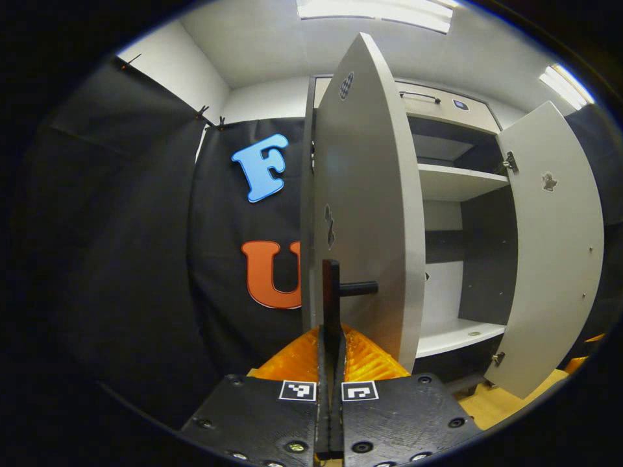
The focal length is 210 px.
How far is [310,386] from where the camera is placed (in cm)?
6.2

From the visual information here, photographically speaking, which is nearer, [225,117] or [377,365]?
[377,365]

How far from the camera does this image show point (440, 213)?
574mm

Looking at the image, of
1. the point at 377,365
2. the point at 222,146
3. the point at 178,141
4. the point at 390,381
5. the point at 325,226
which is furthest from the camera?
the point at 222,146

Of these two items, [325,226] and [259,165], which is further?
[259,165]

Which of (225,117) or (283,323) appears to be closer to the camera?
(283,323)

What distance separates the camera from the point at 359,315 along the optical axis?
16.3cm

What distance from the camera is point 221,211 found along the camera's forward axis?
2.429ft

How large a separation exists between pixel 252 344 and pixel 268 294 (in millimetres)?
258

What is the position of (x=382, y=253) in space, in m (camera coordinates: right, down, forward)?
(0.047, 0.015, 0.132)

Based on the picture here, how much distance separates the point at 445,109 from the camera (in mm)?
308

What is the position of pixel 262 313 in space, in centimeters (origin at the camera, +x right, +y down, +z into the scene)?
(-18.6, 32.9, 69.5)

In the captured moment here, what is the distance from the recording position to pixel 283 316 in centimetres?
69.3

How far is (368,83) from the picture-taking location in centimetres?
13.9

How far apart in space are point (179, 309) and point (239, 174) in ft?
2.06

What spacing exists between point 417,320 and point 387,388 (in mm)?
59

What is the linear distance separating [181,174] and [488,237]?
3.465 feet

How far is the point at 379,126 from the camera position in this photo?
0.13 metres

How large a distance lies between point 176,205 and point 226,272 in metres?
0.34

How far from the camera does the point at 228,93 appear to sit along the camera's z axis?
0.88 metres

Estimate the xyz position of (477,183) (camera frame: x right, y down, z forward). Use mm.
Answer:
(370, -132, 344)

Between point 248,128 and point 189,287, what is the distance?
794 mm

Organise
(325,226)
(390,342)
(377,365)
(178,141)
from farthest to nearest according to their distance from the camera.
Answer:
(178,141) → (325,226) → (390,342) → (377,365)
